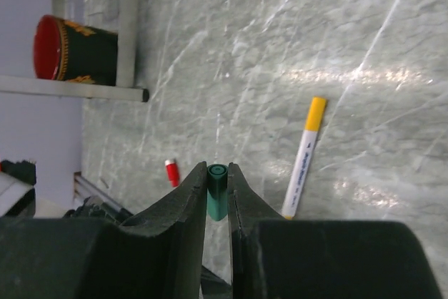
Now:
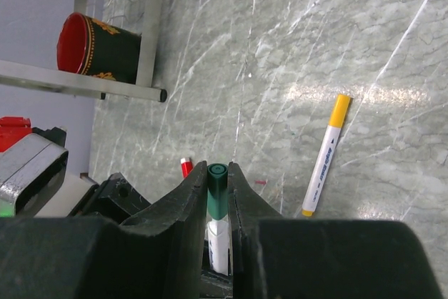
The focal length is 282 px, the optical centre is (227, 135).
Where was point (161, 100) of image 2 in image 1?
[144, 100]
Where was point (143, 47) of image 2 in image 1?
[121, 46]
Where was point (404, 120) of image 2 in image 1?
[380, 124]
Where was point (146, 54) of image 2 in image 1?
[125, 54]
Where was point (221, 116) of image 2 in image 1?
[201, 117]
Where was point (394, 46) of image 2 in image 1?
[368, 45]
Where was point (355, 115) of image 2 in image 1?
[331, 118]
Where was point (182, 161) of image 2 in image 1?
[167, 162]
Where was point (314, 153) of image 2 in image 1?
[292, 157]
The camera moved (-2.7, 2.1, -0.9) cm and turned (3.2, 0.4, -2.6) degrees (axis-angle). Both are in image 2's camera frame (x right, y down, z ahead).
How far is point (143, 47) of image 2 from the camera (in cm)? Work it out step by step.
Match in image 1: (121, 46)
Lens distortion: small
Corrected for the turn = (121, 46) rotated by (-3.2, -0.4, 2.6) degrees = (124, 58)
Parallax in x = 124 - 143 = -19 px
Pixels from centre = 124 - 227 = -103 px
Depth = (focal length · move right - pixels from centre · move ahead) / parallax = (282 · (-2.7) - (-103) · (-0.9)) / (-19) = (-761.4 - 92.7) / (-19) = -854.1 / (-19) = 45.0 cm
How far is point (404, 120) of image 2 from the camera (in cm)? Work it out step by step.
Match in image 1: (380, 124)
Lens distortion: small
Corrected for the turn = (380, 124) rotated by (-3.2, -0.4, 2.6) degrees = (377, 147)
Parallax in x = 377 - 404 = -27 px
Pixels from centre = 377 - 227 = 150 px
Depth = (focal length · move right - pixels from centre · move ahead) / parallax = (282 · (-2.7) - 150 · (-0.9)) / (-27) = (-761.4 - (-135)) / (-27) = -626.4 / (-27) = 23.2 cm
